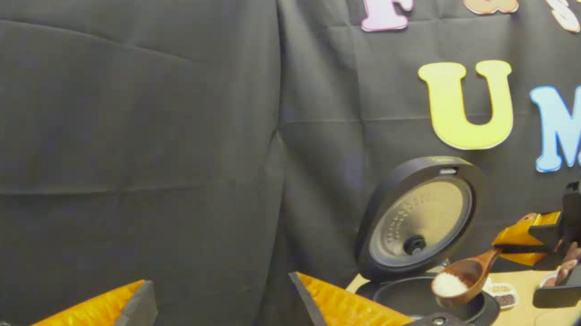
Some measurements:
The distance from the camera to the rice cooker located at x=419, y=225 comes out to 50 cm.
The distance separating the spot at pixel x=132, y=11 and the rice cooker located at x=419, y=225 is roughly 91 cm.
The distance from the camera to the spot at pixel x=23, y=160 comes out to 40 cm.
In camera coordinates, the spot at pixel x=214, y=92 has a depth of 87 cm.
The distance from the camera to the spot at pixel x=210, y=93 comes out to 86 cm.
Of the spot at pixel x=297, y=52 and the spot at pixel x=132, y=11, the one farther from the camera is the spot at pixel x=297, y=52.
